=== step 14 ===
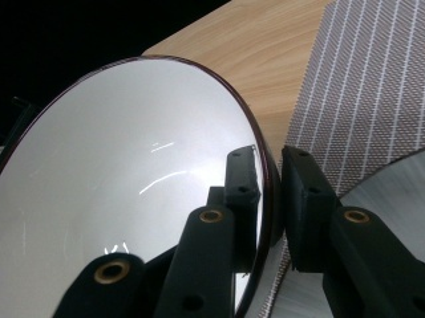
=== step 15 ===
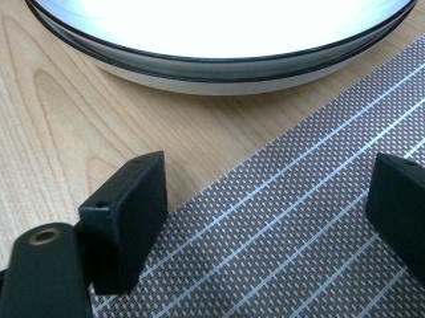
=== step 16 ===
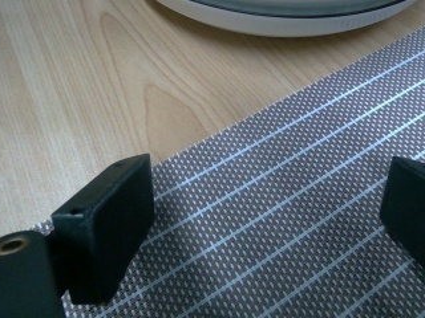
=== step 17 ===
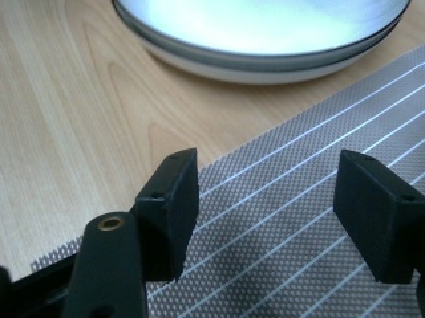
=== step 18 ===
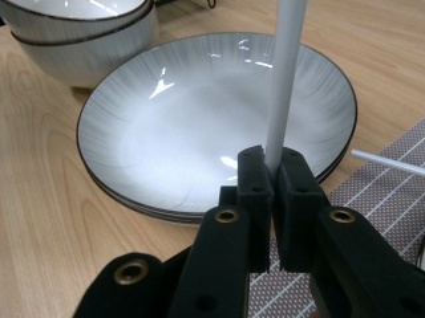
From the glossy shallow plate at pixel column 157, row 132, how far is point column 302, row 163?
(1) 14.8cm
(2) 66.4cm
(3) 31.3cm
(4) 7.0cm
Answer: 1
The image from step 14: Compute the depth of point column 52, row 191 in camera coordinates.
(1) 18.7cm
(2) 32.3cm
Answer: 1
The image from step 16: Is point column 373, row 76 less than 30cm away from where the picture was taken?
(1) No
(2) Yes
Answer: 2
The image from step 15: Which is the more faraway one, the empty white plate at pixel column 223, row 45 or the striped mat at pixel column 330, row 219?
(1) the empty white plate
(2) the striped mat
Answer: 1
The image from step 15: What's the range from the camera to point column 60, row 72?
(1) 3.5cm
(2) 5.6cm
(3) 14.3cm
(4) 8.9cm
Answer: 3
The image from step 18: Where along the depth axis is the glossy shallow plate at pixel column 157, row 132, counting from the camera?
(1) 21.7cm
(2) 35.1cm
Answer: 1
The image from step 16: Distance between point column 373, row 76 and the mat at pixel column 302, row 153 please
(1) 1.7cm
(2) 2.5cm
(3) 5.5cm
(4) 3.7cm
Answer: 3
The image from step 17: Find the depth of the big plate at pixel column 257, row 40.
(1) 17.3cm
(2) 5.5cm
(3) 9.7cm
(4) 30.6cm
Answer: 1
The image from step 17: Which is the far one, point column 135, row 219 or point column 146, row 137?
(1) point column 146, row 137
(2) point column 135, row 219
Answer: 1
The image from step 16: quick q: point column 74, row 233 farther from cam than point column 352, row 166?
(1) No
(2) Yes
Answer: 1
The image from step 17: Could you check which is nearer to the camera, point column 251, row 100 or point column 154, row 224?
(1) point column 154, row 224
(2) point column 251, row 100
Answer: 1
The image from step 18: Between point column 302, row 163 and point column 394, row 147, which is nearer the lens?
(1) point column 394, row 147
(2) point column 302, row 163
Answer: 2
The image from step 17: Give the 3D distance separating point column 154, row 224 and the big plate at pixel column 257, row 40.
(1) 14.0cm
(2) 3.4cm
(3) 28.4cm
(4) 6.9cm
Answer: 1
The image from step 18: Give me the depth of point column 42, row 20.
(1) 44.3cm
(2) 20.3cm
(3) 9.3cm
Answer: 2
